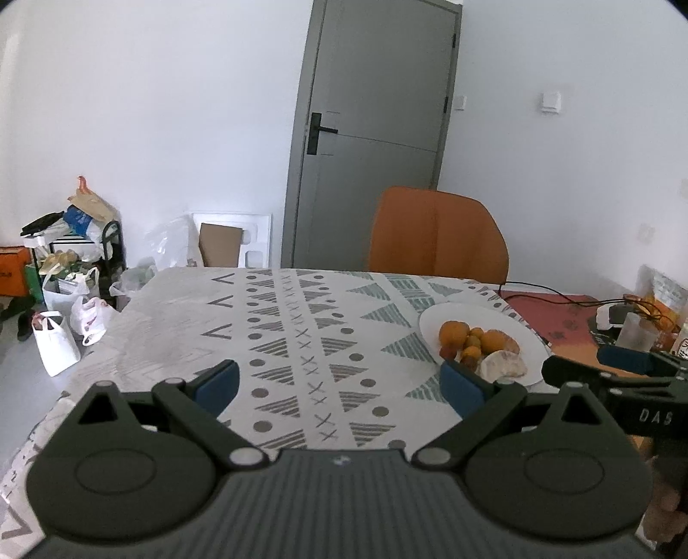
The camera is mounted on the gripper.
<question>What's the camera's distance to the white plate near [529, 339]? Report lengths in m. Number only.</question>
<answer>0.432</answer>
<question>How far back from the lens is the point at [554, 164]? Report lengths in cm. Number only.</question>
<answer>94.4</answer>
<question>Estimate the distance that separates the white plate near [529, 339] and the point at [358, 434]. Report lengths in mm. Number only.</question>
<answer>315</answer>
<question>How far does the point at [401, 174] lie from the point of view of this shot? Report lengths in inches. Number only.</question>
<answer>69.3</answer>
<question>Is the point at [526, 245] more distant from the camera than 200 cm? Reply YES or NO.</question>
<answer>NO</answer>
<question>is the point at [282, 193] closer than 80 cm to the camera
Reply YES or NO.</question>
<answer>NO</answer>
